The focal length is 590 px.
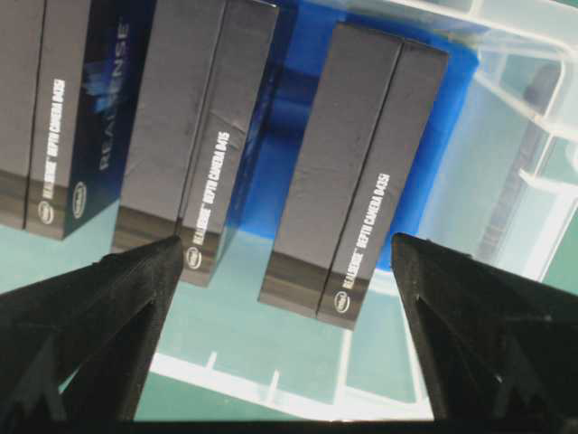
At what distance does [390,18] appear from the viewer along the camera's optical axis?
0.31m

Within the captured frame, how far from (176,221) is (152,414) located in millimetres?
242

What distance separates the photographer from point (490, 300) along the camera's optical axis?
0.10 metres

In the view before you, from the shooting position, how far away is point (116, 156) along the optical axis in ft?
1.20

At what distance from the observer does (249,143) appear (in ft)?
1.01

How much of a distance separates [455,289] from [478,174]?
19.2 centimetres

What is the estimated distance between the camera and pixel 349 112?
27.1 cm

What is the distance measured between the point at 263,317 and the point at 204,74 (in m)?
0.14

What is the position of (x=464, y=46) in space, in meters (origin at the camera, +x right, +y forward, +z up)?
(0.101, 0.330, 0.101)

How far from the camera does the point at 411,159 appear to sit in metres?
0.28

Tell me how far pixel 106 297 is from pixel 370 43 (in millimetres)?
191

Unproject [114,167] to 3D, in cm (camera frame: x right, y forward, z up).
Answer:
(-10.7, 36.7, 3.6)

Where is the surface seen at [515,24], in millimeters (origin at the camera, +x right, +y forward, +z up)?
(83, 211, 72)

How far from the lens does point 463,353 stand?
0.412 ft

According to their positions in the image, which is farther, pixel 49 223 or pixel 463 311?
pixel 49 223

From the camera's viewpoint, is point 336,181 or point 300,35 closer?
point 336,181

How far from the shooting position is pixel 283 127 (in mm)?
374

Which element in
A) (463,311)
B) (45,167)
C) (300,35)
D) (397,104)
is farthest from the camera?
(300,35)

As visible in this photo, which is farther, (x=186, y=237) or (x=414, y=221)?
(x=414, y=221)

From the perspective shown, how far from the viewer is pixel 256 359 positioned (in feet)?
0.97

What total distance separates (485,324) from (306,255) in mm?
197

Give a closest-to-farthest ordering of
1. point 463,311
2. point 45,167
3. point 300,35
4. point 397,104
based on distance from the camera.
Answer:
point 463,311
point 397,104
point 45,167
point 300,35

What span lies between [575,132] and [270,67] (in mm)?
147
